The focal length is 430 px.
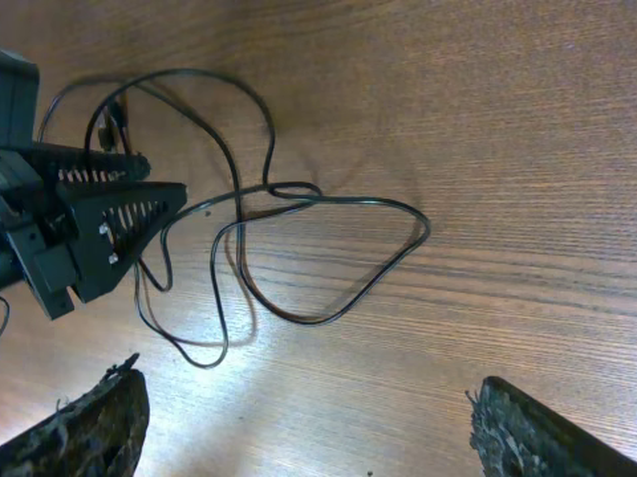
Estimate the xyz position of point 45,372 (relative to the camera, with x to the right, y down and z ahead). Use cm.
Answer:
(-36.0, 17.8, 56.2)

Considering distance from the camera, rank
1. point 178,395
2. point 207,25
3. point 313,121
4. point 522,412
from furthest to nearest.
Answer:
point 178,395
point 207,25
point 313,121
point 522,412

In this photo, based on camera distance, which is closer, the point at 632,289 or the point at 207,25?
the point at 632,289

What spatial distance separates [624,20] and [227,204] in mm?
261

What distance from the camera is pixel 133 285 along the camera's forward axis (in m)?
0.419

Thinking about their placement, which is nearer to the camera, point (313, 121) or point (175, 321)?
point (313, 121)

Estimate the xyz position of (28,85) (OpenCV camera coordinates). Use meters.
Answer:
(-0.135, -0.071, 0.197)

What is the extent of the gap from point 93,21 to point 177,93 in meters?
0.108

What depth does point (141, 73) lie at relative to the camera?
342 mm

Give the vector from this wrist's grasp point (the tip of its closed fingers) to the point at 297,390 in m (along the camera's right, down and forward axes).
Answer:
(-0.016, 0.088, 0.252)

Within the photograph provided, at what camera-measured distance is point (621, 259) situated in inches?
8.46

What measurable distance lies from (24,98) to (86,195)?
5.2cm

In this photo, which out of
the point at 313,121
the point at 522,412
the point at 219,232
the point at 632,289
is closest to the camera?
the point at 522,412

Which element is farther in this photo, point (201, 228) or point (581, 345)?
point (201, 228)

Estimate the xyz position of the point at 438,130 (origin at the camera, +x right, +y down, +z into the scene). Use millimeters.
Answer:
(68, -61, 243)

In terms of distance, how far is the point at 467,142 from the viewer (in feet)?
0.777

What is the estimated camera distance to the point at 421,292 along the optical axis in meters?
0.273

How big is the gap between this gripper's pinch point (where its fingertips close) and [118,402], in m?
0.040

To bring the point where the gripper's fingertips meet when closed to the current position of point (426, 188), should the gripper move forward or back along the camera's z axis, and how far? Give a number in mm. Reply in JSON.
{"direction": "forward", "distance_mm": 160}

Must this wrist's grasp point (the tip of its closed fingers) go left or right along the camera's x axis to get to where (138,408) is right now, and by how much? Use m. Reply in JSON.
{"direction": "left", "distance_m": 0.037}

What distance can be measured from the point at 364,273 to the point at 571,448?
0.744 feet

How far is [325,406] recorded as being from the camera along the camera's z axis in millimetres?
337

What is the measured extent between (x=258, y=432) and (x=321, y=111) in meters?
0.283

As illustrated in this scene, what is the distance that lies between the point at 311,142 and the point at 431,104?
82 millimetres

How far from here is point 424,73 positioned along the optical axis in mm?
238

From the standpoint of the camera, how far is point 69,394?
54.6 cm

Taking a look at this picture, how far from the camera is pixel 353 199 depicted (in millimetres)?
278
